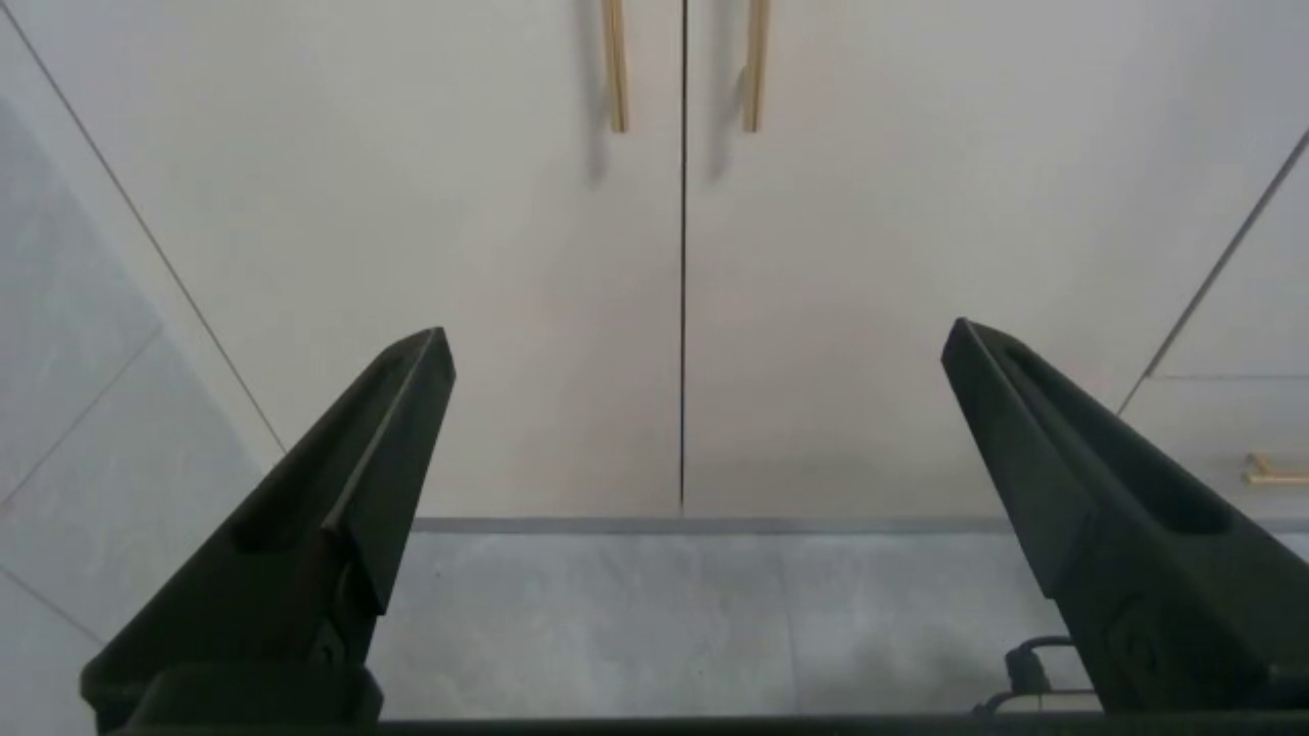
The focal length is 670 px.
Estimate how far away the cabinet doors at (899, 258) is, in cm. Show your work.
Actual size ≈ 37.8 cm
Opposite edges: (688, 258), (1215, 258)
Size in the image = 1215 − 688 = 527 px
Depth = focal length × actual size / size in the image = 670 × 37.8 / 527 = 48.1 cm
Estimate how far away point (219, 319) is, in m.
0.500
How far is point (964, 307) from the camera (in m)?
0.496
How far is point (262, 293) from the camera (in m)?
0.482
